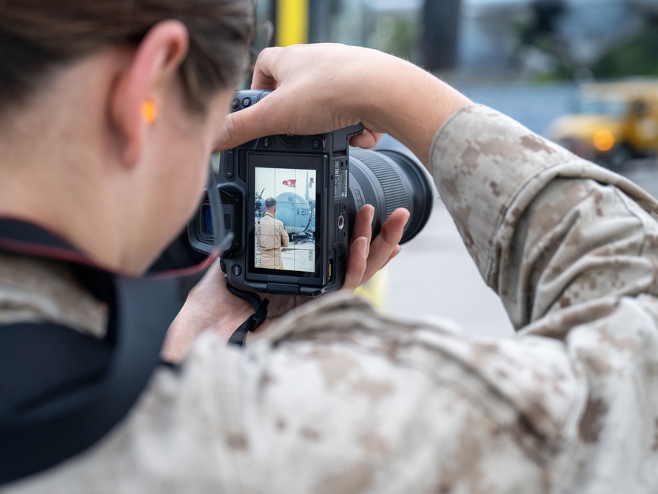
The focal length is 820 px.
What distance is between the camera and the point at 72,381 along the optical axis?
57 cm

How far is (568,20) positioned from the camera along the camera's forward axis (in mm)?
6625

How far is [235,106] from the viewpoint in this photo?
1173 millimetres

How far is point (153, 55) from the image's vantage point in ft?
2.03

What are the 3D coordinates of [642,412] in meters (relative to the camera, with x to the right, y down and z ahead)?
(0.28, 0.15, 0.73)

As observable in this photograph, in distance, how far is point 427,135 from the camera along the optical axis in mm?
1008

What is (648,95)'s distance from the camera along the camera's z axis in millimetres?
15179

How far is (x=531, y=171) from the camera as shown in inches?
36.3

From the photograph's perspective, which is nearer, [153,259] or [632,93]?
[153,259]

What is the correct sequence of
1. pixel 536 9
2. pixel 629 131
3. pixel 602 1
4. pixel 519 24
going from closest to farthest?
pixel 536 9 → pixel 602 1 → pixel 629 131 → pixel 519 24

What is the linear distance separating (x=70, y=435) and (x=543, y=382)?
0.36m

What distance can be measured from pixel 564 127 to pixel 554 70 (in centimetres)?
1129

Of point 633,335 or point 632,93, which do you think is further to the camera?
point 632,93

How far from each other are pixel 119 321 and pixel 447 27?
285cm

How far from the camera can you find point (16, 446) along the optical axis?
55 centimetres

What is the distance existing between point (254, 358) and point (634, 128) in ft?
51.7

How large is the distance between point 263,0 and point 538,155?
2975 mm

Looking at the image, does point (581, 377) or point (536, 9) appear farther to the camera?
point (536, 9)

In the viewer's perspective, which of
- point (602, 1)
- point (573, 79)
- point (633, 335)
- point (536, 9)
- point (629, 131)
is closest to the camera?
point (633, 335)

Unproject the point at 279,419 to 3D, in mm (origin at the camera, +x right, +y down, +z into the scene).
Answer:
(-36, 126, 601)

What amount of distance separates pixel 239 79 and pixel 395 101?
0.98 feet

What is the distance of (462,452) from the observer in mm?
622

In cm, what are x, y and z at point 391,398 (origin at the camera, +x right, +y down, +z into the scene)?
(5, 11, 62)
